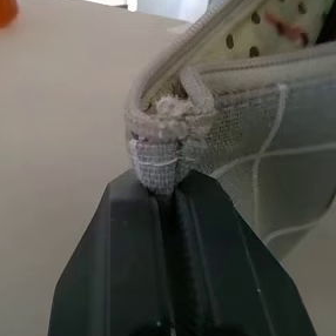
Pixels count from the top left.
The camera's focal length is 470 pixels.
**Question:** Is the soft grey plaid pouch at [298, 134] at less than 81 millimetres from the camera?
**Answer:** No

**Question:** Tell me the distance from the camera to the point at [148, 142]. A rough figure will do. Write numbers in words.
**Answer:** Seventy-eight millimetres

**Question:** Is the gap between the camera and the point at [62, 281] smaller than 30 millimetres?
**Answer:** No

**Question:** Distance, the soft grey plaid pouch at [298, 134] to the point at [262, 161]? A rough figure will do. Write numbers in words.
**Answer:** Ten millimetres

